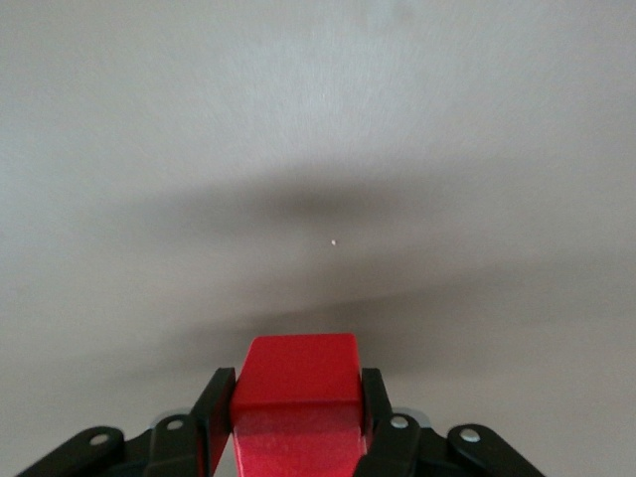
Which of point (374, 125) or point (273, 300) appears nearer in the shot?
point (374, 125)

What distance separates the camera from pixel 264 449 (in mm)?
138

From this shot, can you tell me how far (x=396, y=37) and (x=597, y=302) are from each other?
0.602 feet

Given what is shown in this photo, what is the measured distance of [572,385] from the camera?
0.758 feet

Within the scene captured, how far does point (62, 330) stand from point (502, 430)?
0.273m

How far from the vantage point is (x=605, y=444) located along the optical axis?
24.1 cm

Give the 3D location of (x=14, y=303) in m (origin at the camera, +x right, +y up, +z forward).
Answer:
(-0.174, -0.035, 0.217)

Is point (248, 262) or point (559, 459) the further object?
point (559, 459)

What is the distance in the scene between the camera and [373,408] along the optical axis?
12.6 cm

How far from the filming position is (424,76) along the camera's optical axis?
188 millimetres

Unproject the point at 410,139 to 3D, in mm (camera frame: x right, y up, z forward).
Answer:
(46, 52, 195)

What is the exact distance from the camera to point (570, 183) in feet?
0.660

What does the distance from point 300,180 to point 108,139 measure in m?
0.100

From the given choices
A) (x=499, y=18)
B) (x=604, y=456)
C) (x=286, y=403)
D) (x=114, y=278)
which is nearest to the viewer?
(x=286, y=403)

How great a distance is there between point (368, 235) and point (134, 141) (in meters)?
0.130

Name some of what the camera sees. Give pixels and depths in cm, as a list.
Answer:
- red cube (296, 397): 13.8 cm

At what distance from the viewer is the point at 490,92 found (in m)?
0.190

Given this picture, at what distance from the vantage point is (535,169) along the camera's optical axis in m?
0.199
